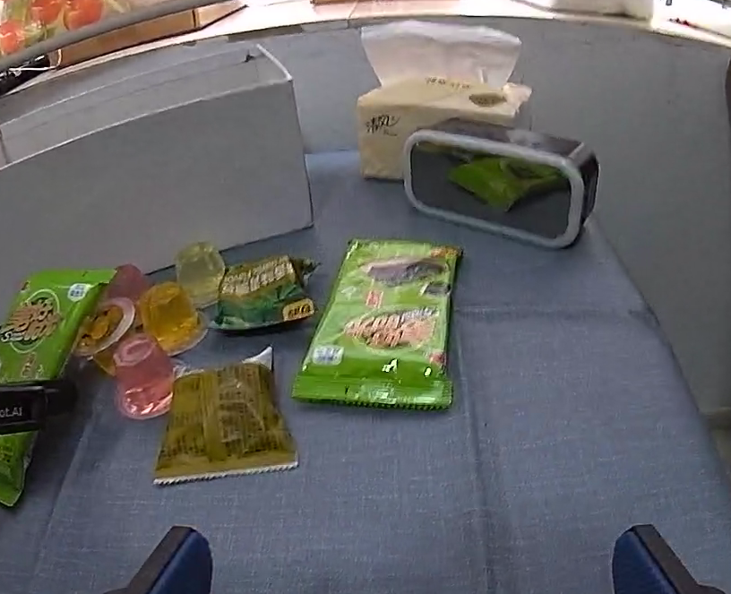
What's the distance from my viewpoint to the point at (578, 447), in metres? 0.239 m.
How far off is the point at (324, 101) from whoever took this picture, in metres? About 0.631 m from the camera.
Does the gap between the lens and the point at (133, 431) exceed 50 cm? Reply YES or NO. NO
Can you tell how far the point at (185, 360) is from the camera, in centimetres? Somewhere near 31.7 cm.
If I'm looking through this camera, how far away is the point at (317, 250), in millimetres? About 403 mm from the camera.
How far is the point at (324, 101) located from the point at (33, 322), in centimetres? Just about 44.2 cm.
